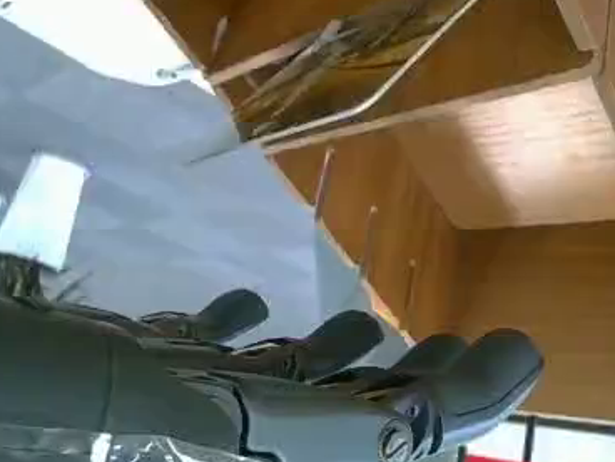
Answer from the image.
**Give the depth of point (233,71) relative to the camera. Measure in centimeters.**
~18.0 centimeters

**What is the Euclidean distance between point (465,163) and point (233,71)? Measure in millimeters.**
~90 millimeters

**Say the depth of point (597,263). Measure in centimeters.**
~22.2 centimeters

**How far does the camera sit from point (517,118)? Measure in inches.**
~8.2 inches

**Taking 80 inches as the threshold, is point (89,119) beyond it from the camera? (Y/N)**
Y

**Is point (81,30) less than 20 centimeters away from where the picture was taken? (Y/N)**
N

